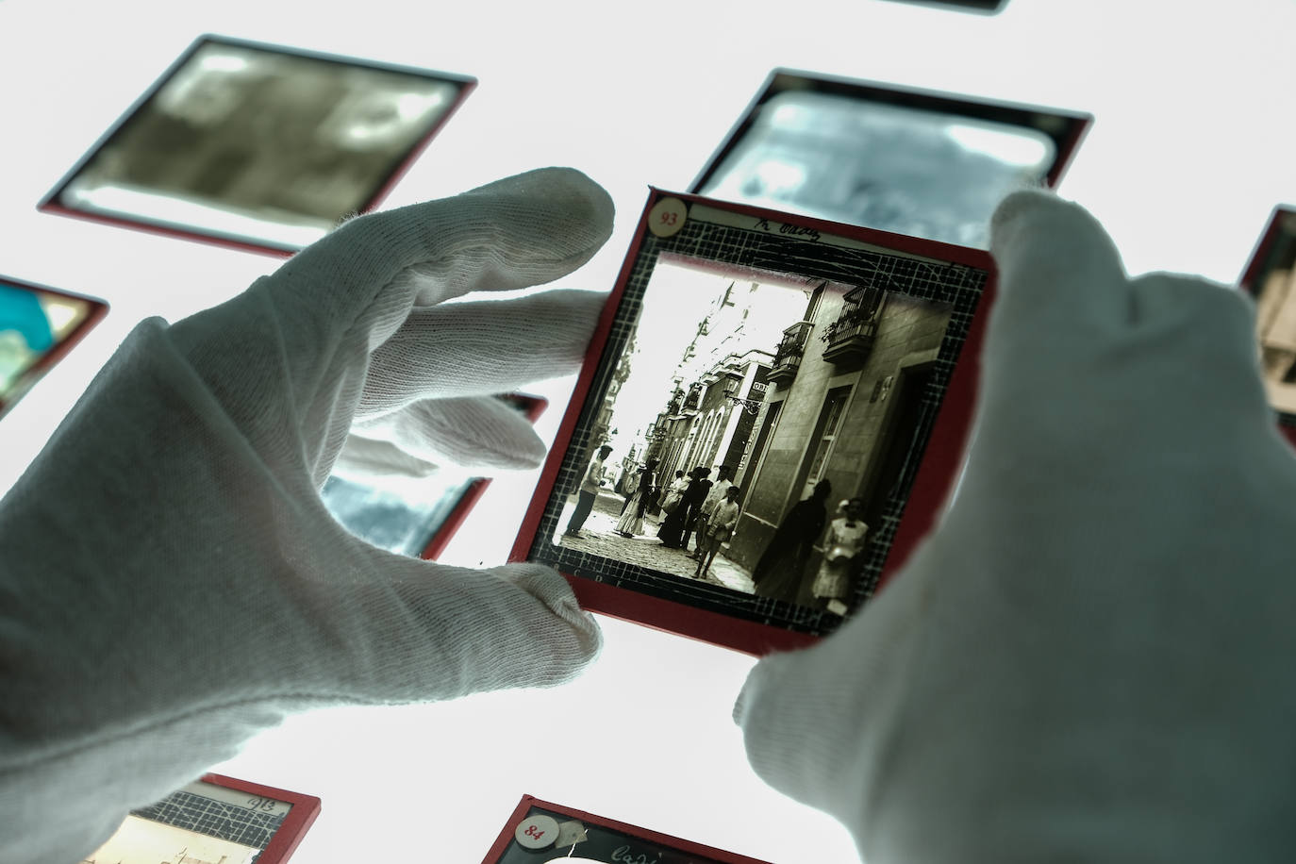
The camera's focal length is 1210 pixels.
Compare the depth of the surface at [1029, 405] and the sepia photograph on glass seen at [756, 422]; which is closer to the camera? The surface at [1029, 405]
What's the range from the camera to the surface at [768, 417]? Approx. 29.6 cm
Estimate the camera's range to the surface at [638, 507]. Approx. 29.8 cm
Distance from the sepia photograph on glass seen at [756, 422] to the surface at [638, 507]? Approx. 3.6 cm
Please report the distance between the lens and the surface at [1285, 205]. Approx. 41.9 cm
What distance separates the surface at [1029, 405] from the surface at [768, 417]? Approx. 10.8 cm
